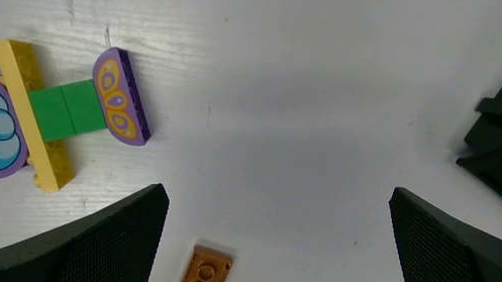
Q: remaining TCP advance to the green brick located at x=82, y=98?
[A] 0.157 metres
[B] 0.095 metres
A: B
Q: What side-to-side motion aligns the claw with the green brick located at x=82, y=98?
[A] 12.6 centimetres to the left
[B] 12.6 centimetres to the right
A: A
